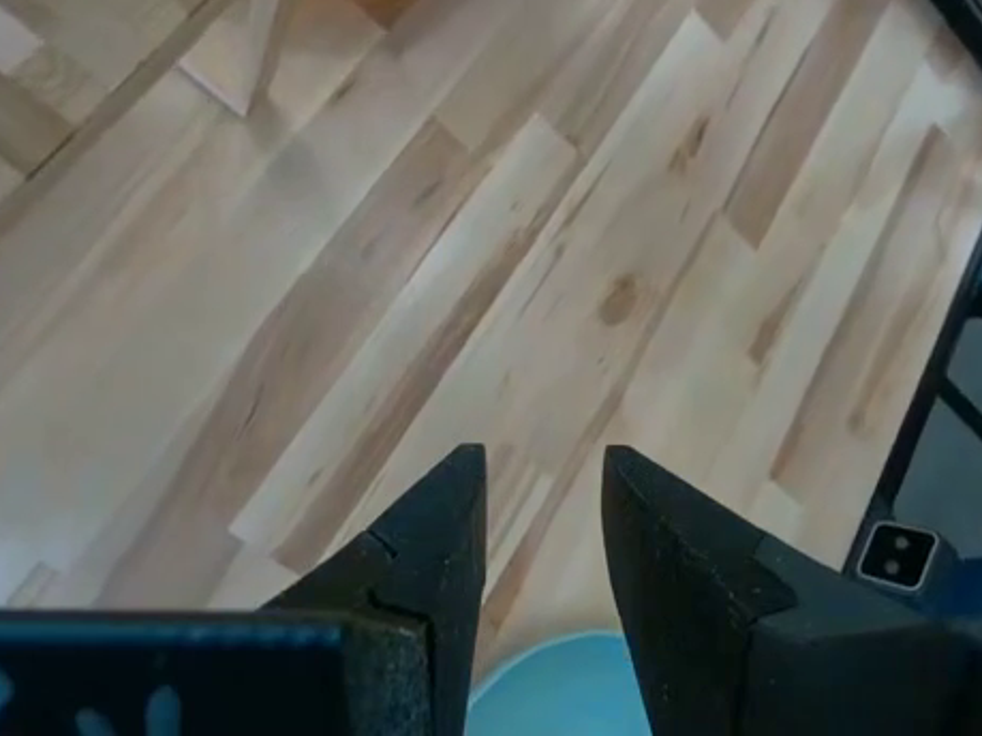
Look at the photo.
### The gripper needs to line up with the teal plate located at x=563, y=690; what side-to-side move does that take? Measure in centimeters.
Probably 3.0 cm right.

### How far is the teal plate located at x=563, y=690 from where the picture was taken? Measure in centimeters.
38.0 cm, roughly.

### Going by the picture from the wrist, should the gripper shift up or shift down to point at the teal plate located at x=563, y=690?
It has to go down to point at the teal plate located at x=563, y=690.

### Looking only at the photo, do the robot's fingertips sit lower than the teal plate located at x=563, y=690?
No.

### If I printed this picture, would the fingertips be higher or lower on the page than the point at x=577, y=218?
The fingertips are lower in the picture.

